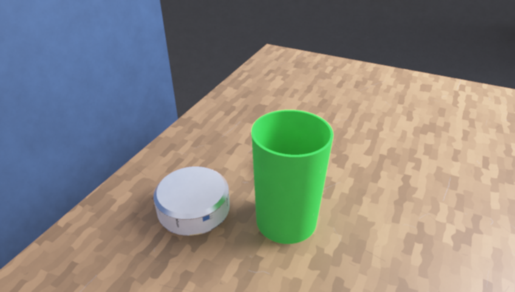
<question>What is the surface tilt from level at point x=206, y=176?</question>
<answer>0 deg.</answer>
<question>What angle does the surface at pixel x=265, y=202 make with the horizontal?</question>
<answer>88 deg.</answer>
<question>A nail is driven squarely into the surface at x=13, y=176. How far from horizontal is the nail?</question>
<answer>0 deg.</answer>
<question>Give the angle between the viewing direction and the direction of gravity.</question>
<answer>53 deg.</answer>
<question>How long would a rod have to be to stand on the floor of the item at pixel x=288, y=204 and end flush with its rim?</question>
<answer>11.8 cm.</answer>
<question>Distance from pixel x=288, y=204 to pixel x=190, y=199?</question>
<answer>11.3 cm.</answer>
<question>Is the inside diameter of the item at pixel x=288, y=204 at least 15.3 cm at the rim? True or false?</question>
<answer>False.</answer>
